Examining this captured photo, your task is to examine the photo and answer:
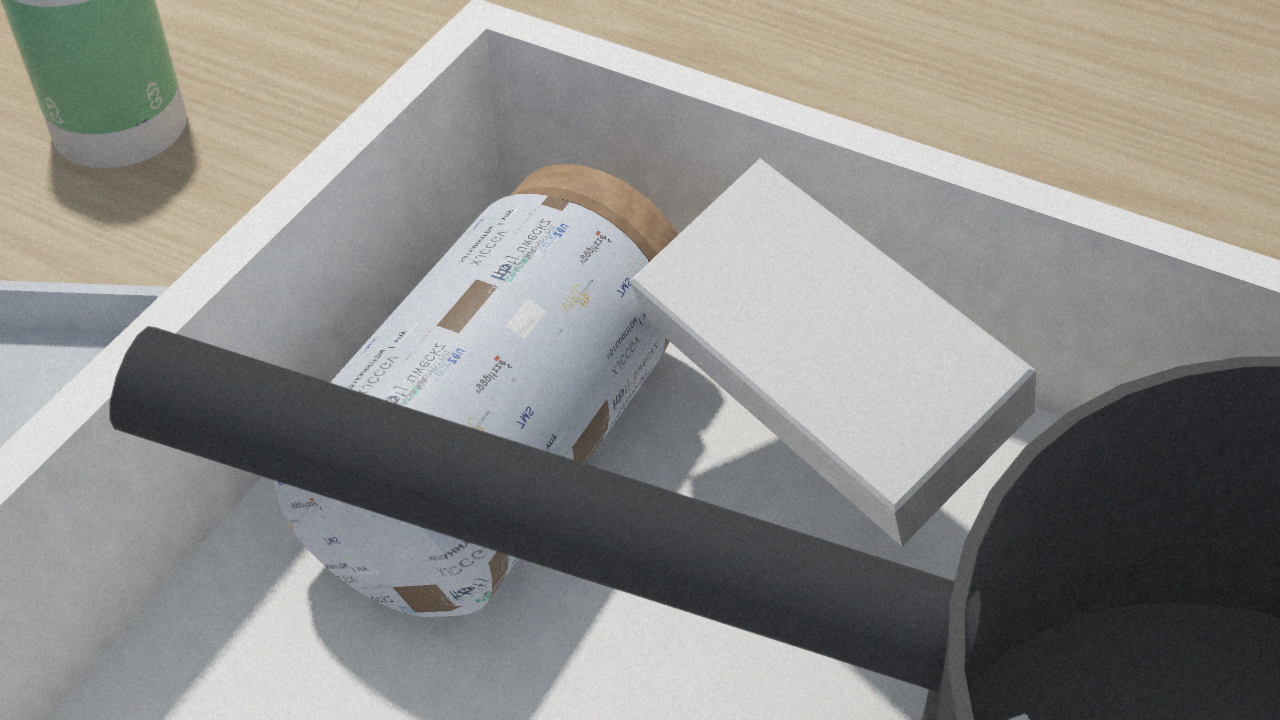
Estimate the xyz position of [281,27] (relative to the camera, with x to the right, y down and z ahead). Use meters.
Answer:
(-0.138, -0.128, 0.574)

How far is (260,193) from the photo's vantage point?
1.674 feet

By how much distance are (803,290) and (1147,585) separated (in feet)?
0.393

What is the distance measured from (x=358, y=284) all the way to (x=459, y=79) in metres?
0.069

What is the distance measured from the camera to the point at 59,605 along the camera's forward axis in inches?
14.22

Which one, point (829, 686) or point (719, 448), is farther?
point (719, 448)

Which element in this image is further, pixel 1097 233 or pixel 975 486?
pixel 975 486

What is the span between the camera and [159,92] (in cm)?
51.2

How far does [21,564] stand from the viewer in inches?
13.49

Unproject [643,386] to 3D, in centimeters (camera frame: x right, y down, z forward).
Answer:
(0.1, 0.8, 44.8)

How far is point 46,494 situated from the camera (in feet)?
1.121

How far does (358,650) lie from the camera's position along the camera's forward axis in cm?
38.7

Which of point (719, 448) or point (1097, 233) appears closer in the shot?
point (1097, 233)

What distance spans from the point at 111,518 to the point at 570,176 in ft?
0.498

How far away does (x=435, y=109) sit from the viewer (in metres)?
0.438

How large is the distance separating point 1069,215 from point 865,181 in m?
0.057

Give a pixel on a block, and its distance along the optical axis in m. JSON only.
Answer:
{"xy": [836, 349], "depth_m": 0.362}

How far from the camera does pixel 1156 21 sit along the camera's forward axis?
580 mm
